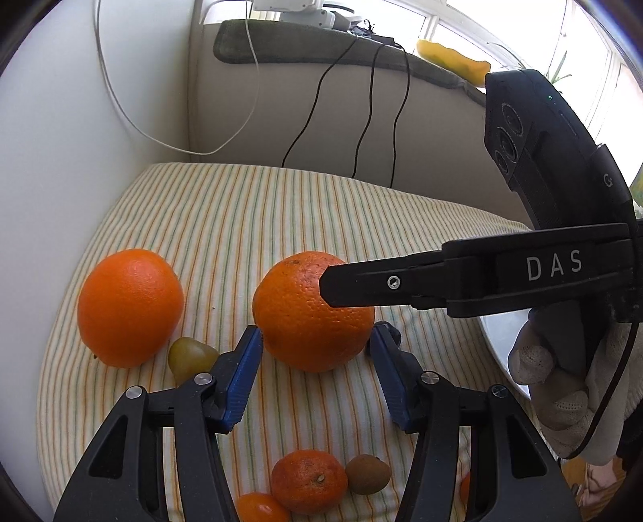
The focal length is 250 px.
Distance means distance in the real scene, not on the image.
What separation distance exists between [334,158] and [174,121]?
28.9 centimetres

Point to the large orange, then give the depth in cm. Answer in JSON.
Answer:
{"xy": [314, 311], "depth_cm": 12.0}

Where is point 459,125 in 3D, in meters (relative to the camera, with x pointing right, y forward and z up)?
(0.279, 0.365, 0.276)

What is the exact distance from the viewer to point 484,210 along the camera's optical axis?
0.531 m

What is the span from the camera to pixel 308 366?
0.128m

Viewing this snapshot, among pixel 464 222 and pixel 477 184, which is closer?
pixel 464 222

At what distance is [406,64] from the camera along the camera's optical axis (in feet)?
0.931

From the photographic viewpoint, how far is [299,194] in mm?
256

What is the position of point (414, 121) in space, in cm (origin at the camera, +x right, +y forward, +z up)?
(17.7, 36.6, 26.2)

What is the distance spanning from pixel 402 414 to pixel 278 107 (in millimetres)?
419

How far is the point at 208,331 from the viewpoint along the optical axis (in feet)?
0.489

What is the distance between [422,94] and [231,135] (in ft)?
1.126

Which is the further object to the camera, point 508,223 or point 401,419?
point 508,223

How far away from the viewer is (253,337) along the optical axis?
107mm

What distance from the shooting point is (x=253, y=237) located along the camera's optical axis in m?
0.207

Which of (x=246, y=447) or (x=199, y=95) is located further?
(x=199, y=95)

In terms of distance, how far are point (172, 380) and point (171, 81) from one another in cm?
38.7

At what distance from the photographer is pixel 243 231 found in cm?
20.9
